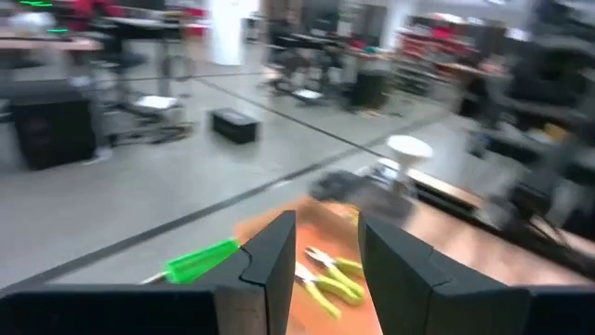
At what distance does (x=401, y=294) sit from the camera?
0.072 metres

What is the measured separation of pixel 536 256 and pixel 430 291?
2.626 ft

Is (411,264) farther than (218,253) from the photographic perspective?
No

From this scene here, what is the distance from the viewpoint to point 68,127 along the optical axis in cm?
206.2

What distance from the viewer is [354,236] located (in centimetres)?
55.9

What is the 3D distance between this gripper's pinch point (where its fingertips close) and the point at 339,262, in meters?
0.438

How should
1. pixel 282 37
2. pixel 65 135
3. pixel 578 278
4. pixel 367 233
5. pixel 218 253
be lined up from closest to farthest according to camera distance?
pixel 367 233, pixel 218 253, pixel 578 278, pixel 65 135, pixel 282 37

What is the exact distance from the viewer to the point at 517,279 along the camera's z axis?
22.92 inches

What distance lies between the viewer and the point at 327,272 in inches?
19.86

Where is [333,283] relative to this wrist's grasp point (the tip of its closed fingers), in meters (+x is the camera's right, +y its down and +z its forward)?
(0.042, 0.159, 0.366)

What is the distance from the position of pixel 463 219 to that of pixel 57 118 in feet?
8.003

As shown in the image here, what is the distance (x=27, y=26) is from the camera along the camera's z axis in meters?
1.582

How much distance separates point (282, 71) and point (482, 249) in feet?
13.136

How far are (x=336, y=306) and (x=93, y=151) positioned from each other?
2401mm

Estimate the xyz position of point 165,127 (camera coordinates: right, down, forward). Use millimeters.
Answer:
(-1308, -426, 2922)

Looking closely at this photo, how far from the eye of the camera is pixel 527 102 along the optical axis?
0.389 m

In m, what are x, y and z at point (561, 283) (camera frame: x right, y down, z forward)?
(0.516, 0.222, 0.588)

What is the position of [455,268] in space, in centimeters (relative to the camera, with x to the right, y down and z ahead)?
(3.4, 2.1, 6.5)

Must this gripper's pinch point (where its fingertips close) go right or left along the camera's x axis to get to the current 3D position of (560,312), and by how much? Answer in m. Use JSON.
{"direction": "right", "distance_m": 0.021}

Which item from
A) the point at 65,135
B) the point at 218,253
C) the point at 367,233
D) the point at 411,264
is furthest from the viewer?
the point at 65,135

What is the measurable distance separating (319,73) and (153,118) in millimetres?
2366

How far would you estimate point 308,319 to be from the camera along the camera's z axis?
1.410 feet

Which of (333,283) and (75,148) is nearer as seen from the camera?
(333,283)

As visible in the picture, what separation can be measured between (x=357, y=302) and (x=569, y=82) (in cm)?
40.8

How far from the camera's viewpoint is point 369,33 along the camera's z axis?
416.8cm

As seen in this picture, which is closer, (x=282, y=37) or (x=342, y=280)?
(x=342, y=280)

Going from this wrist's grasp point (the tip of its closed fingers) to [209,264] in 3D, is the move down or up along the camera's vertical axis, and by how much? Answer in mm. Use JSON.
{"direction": "down", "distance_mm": 125}
